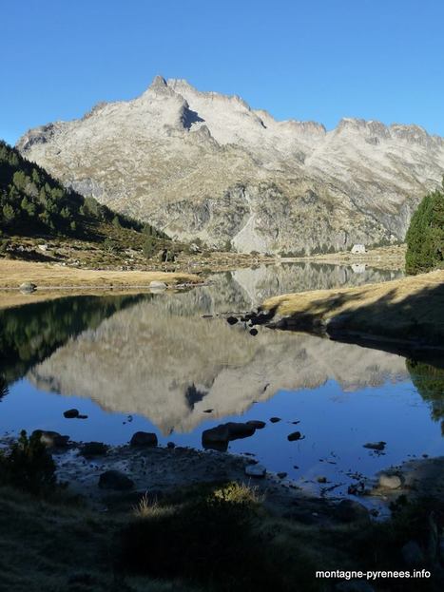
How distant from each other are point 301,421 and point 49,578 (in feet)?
97.2

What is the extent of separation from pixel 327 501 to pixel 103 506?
1077 centimetres

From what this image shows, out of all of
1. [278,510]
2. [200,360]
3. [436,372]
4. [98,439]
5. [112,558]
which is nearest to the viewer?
[112,558]

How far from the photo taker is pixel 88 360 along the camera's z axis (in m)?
65.4

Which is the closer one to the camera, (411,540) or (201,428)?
(411,540)

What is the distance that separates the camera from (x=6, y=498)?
19.0 m

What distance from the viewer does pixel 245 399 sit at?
4803cm

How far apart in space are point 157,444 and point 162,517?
18.8 m

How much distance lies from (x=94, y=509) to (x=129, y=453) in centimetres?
1085

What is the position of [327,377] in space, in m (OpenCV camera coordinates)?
(11.40, 8.83, 55.81)

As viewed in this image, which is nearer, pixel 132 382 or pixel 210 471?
pixel 210 471

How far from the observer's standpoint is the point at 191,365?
6366cm

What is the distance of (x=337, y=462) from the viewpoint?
104ft

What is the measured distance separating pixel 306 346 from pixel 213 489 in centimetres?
5065

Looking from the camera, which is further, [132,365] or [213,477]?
[132,365]

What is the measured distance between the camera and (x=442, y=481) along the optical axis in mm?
27828

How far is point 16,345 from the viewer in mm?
73312

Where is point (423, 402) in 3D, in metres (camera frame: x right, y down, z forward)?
(17.29, 9.13, 44.31)

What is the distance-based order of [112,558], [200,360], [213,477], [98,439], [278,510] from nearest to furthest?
[112,558] < [278,510] < [213,477] < [98,439] < [200,360]

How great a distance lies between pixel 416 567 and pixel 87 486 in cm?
1718

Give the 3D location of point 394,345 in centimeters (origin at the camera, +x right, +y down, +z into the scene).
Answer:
(2333, 670, 7006)

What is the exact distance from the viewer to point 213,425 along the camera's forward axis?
41.1m

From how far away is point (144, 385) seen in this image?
5400 cm
